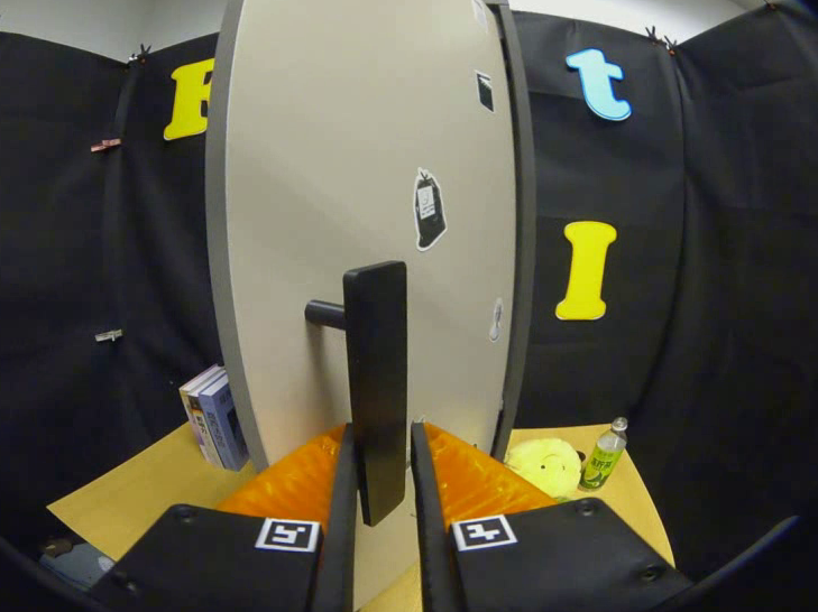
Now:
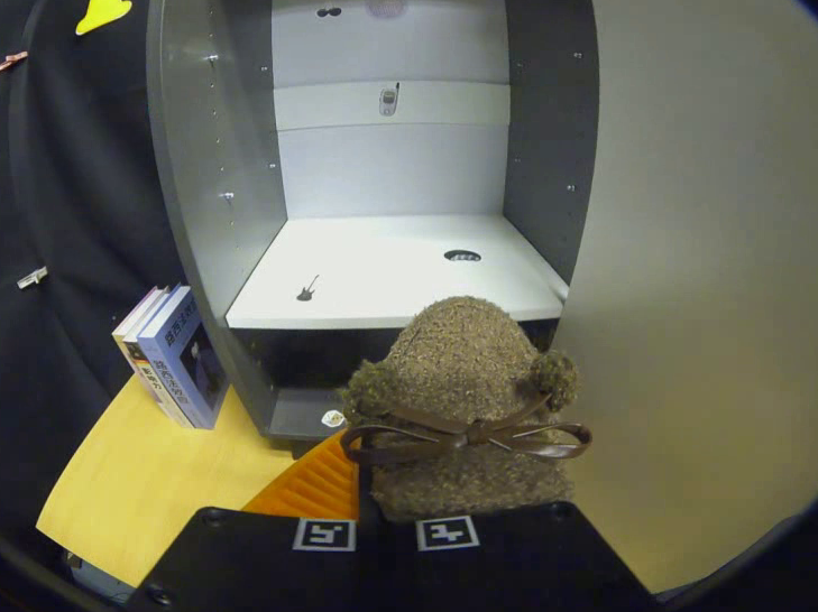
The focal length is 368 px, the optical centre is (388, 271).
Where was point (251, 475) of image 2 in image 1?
hidden
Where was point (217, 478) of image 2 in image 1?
hidden
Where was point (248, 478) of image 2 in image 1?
hidden
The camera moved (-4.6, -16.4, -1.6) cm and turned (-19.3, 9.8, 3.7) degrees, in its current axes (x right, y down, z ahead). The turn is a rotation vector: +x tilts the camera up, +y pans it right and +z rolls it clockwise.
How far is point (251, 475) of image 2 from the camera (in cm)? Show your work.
Match in image 1: hidden, so can't triangulate
Depth by eye: about 44.3 cm
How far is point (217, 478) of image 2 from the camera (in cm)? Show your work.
Match in image 1: hidden, so can't triangulate
Depth by eye: about 43.1 cm
